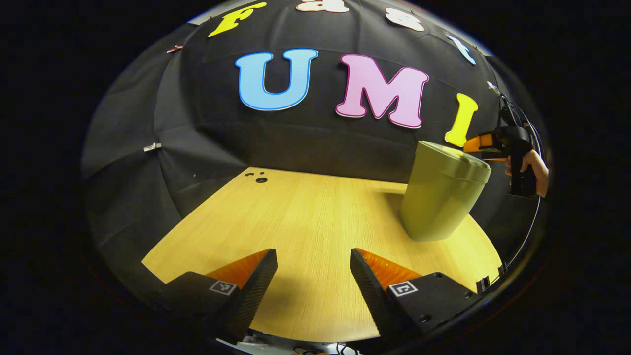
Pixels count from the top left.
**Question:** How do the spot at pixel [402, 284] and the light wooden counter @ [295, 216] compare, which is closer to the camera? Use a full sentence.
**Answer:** Between the spot at pixel [402, 284] and the light wooden counter @ [295, 216], the lens is nearest to the spot at pixel [402, 284].

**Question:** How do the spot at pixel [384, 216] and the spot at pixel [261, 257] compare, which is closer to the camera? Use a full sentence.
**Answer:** Between the spot at pixel [384, 216] and the spot at pixel [261, 257], the lens is nearest to the spot at pixel [261, 257].

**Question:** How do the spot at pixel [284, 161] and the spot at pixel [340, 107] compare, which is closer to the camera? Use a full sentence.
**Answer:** Between the spot at pixel [284, 161] and the spot at pixel [340, 107], the lens is nearest to the spot at pixel [340, 107].

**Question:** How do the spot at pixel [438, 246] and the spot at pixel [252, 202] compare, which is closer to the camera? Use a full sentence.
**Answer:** Between the spot at pixel [438, 246] and the spot at pixel [252, 202], the lens is nearest to the spot at pixel [438, 246].

